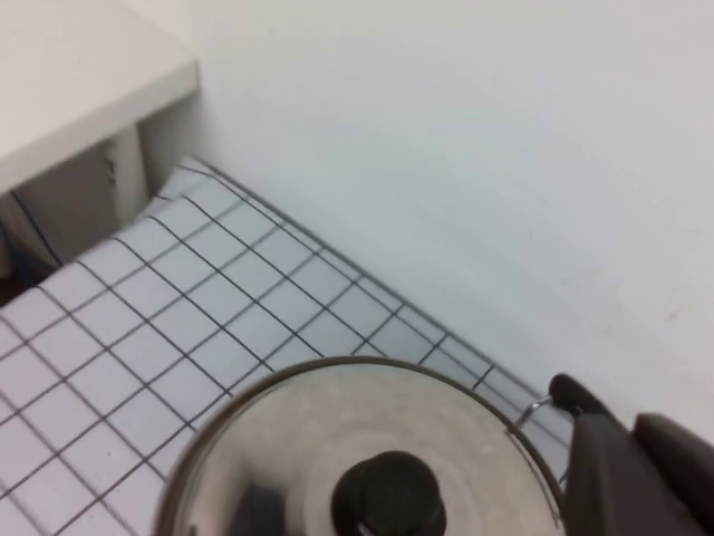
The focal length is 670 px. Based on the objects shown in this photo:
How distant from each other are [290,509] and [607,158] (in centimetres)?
29.8

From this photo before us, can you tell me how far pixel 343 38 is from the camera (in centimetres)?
54.0

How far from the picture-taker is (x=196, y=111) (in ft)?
2.399

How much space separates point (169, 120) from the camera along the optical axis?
2.540 feet

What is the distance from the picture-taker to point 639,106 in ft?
1.359

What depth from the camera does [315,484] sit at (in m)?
0.350

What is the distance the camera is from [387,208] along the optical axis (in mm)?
613

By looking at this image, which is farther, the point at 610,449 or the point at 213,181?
the point at 213,181

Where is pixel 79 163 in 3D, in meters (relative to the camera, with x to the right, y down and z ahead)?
(-0.328, -0.142, 0.813)

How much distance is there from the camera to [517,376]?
61.6cm

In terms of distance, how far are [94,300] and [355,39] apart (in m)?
0.299

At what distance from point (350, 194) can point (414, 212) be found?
7.4cm

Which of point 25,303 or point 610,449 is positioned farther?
point 25,303

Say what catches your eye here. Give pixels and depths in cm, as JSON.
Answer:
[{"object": "lid", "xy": [279, 447], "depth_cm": 36.5}]

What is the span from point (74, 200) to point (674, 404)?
29.14 inches

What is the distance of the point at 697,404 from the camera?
1.666 ft

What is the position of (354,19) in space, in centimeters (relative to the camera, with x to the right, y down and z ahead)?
(0.0, -20.1, 52.1)
